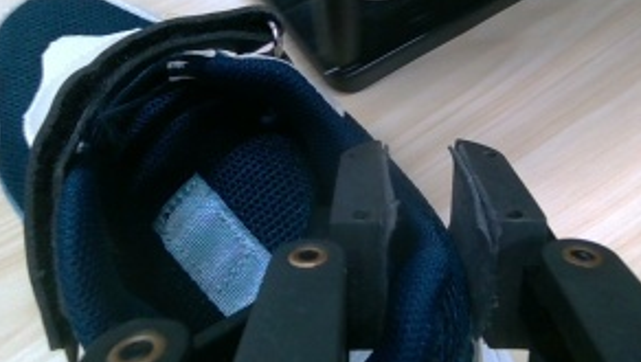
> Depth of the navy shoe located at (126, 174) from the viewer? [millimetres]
137 mm
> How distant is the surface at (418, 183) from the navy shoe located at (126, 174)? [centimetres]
10.6 cm
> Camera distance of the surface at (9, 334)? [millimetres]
179 mm
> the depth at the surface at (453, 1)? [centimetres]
21.1 cm
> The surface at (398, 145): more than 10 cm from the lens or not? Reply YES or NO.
YES
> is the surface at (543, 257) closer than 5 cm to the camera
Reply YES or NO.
NO
